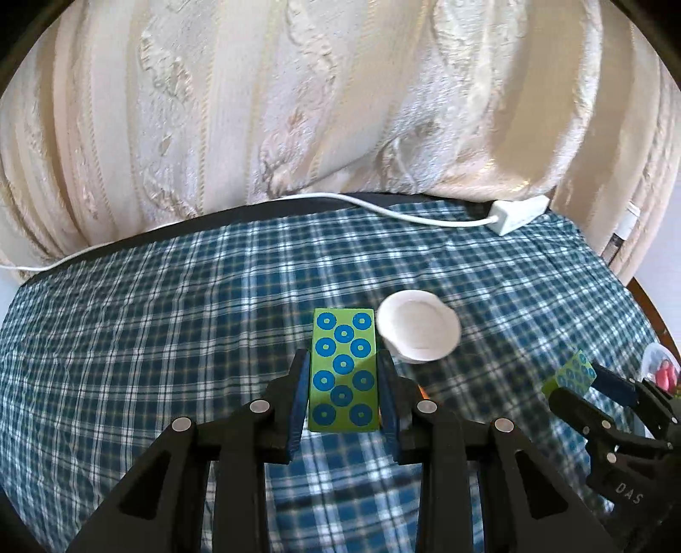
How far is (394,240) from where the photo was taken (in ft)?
0.978

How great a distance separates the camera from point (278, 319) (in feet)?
0.713

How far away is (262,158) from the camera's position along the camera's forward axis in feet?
0.941

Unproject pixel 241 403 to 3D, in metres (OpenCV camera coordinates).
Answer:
(-0.072, 0.082, 0.164)

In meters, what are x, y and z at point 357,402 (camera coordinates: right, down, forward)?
(0.006, 0.047, 0.102)

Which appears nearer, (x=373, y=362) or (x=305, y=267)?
(x=373, y=362)

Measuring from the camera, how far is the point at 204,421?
0.498 feet

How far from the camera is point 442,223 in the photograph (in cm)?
30.6

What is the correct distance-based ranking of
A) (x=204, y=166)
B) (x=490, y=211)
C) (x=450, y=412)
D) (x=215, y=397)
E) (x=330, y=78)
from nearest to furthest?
1. (x=450, y=412)
2. (x=215, y=397)
3. (x=330, y=78)
4. (x=204, y=166)
5. (x=490, y=211)

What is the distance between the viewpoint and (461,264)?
0.274 m

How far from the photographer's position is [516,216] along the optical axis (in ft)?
1.014

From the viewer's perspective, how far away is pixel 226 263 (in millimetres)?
264

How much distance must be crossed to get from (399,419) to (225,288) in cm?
21.7

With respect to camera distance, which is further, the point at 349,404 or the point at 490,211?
the point at 490,211

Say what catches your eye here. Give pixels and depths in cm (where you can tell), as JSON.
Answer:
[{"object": "brick", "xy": [422, 389]}, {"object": "white bowl", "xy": [419, 336], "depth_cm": 18.6}, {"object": "checked cloth", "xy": [170, 340], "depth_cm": 19.6}]

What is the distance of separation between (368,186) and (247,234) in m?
0.178

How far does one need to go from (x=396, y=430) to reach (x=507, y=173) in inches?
15.45

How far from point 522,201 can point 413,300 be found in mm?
277
